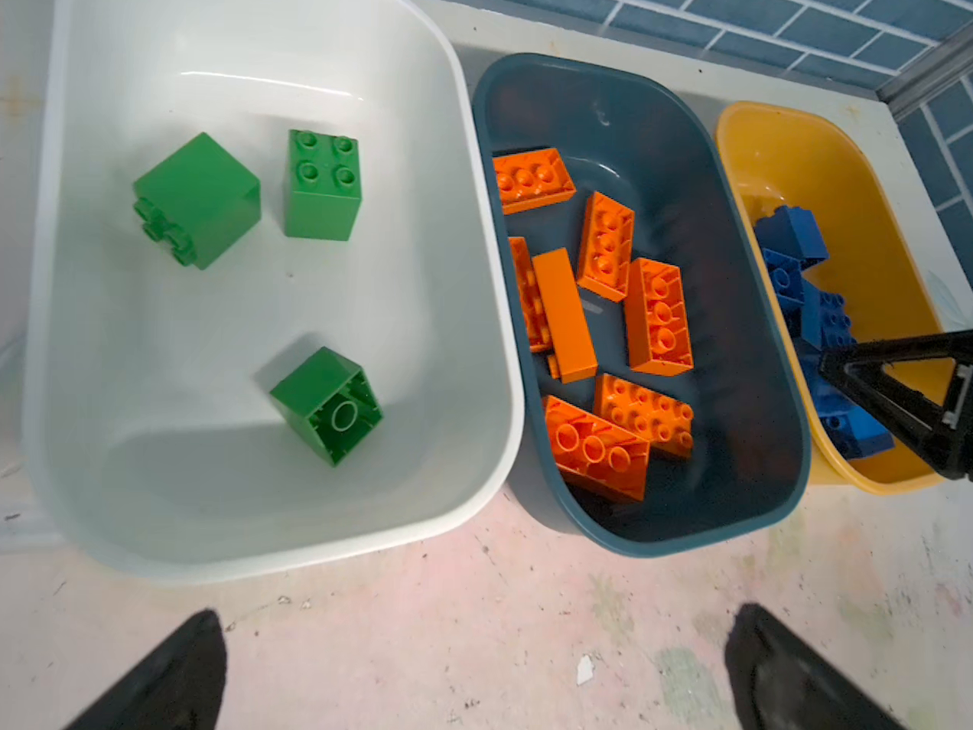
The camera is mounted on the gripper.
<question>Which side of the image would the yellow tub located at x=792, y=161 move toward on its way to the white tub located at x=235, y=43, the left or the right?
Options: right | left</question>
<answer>left</answer>
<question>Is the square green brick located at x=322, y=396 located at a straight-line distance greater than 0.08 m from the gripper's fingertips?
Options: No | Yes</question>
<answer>Yes</answer>
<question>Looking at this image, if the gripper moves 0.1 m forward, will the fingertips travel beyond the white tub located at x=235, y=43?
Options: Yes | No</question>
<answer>No</answer>
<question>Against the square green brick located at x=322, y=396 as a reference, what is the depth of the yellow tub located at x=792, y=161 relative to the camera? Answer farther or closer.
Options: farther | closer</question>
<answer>farther</answer>
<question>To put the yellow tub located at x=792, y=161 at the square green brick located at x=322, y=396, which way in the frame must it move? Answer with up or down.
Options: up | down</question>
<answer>down</answer>
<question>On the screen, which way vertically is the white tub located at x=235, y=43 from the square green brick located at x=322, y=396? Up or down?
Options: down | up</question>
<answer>up</answer>
